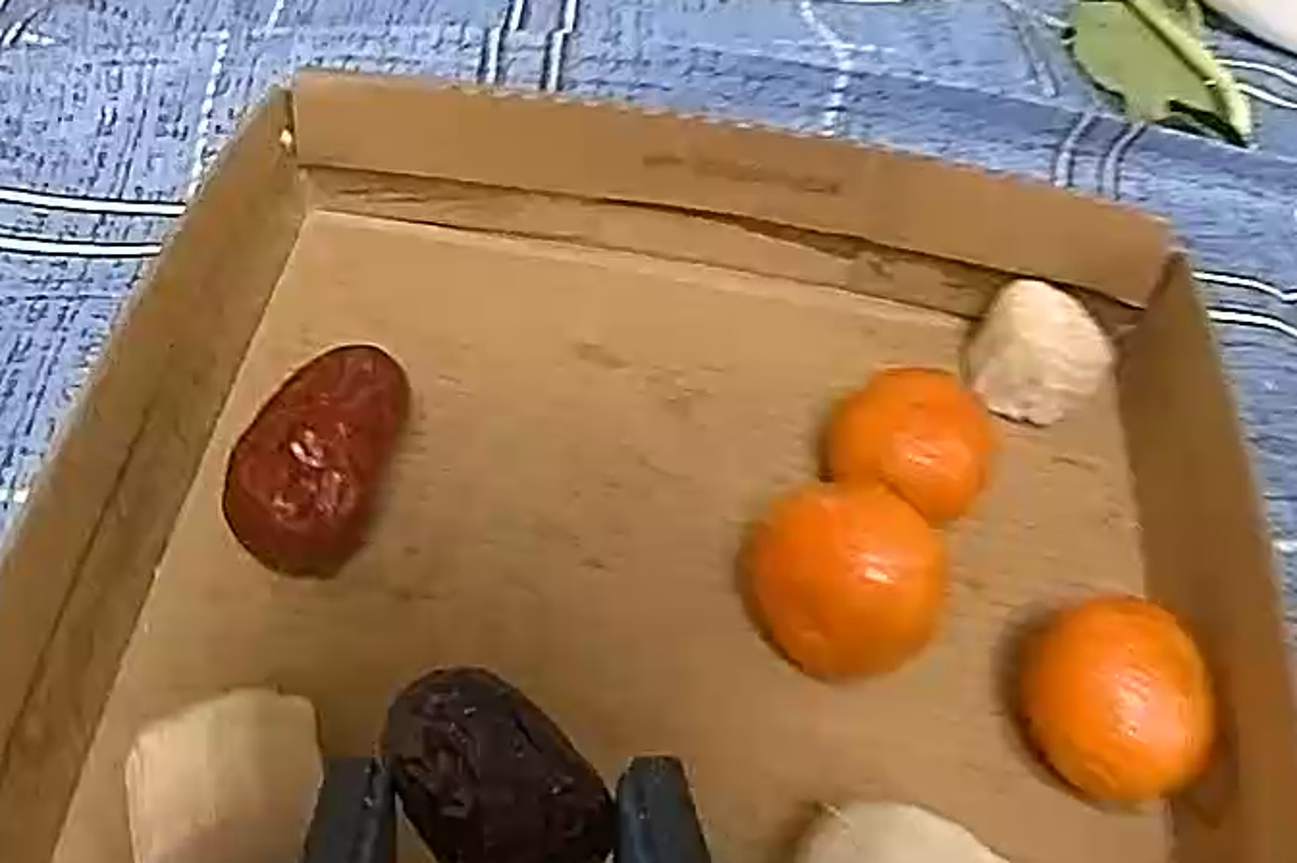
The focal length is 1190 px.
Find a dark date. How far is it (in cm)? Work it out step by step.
Position in the image: (500, 784)
Edges: (424, 844), (560, 729)
Size in the image = √((560 - 424)² + (844 - 729)²) = 178 px
Real size ≈ 1.8 cm
Distance = focal length × real size / size in the image = 1190 × 1.8 / 178 = 12.0 cm
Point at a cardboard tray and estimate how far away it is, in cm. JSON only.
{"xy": [667, 168], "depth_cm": 24.5}
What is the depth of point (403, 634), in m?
0.206
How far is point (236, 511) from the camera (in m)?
0.201
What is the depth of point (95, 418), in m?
0.192
